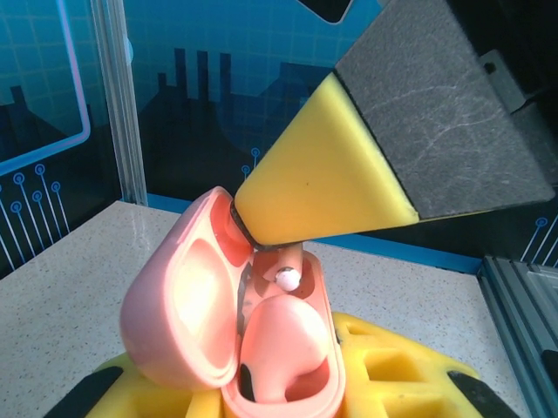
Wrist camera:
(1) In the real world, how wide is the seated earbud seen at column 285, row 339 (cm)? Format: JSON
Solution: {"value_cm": 1.4}
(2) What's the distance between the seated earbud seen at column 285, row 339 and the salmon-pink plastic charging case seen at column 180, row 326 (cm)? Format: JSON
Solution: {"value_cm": 1.7}
